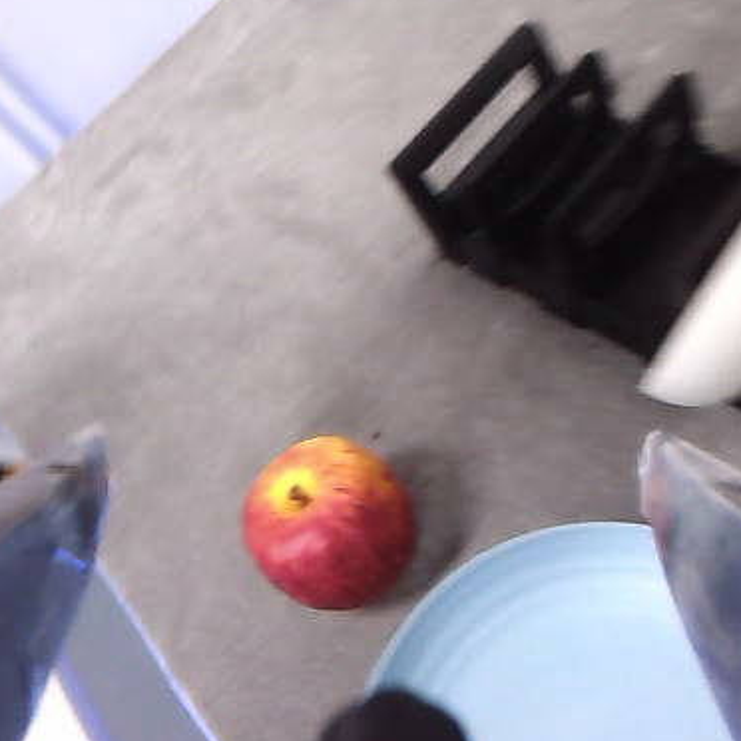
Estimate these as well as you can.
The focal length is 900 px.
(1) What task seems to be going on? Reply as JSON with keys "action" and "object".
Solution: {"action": "pick up", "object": "apple"}
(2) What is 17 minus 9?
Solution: It's 8
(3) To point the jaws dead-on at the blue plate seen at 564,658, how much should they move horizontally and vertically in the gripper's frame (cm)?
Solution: Jog 7.4 cm right and 19.6 cm down.
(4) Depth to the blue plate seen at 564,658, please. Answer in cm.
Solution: Estimated at 35.9 cm.
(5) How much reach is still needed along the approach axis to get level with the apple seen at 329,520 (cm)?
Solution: Looks like 19.9 cm.
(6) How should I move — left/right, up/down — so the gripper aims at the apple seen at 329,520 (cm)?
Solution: 2.1 cm left and 15.5 cm down in the gripper frame.
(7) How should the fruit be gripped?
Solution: Gently around its sides, to avoid bruising
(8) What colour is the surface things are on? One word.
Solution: Grey
